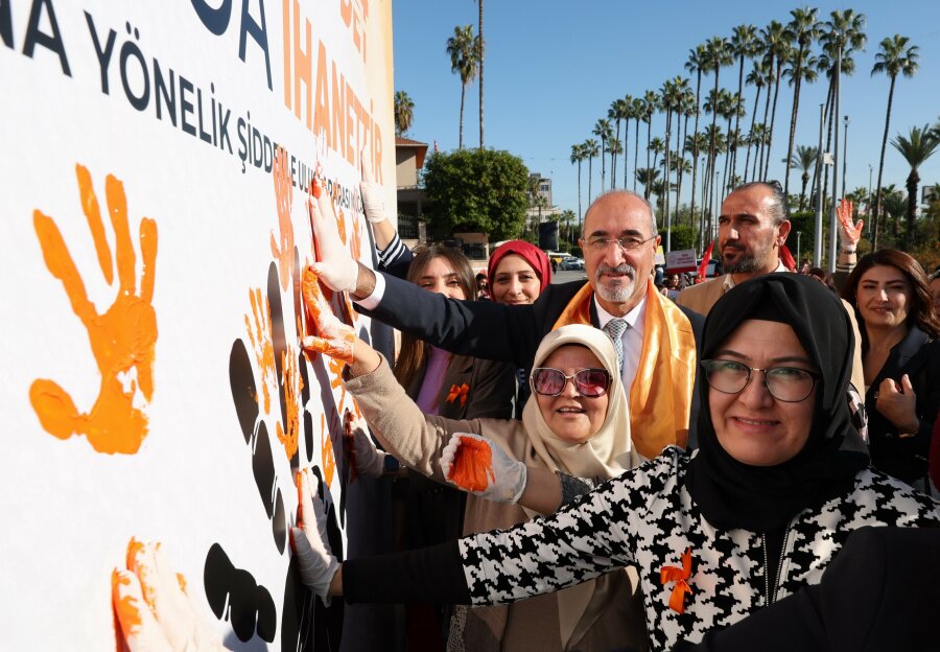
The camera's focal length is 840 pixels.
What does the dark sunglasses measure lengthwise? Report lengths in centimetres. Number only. 13
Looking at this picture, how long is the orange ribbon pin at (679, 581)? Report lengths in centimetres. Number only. 8
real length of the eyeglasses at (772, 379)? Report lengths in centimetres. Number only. 14
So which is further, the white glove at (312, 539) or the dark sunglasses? dark sunglasses
